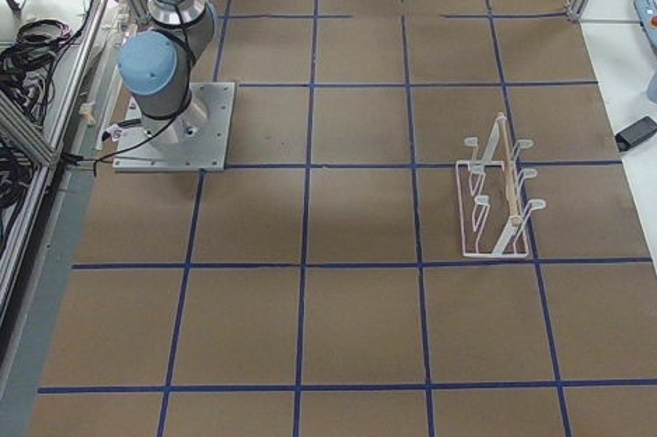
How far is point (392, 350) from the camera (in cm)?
97.4
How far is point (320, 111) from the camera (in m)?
1.26
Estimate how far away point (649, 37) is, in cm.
145.2
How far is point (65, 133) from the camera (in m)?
2.08
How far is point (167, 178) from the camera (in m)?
1.16
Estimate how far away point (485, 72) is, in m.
1.31
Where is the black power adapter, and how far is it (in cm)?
(640, 129), 129.1 cm
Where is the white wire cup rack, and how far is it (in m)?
(495, 212), 1.113 m
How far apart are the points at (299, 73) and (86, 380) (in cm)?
82.2
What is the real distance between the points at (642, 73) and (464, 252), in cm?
78.6
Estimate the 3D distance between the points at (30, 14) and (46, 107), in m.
0.59
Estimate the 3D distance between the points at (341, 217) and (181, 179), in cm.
37.3
